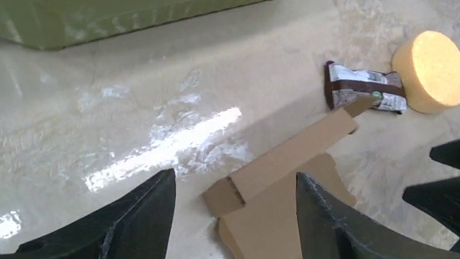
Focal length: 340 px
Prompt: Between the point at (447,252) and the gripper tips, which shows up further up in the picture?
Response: The gripper tips

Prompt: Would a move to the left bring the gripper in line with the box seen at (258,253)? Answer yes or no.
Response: No

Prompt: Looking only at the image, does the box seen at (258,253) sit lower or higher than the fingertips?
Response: Lower

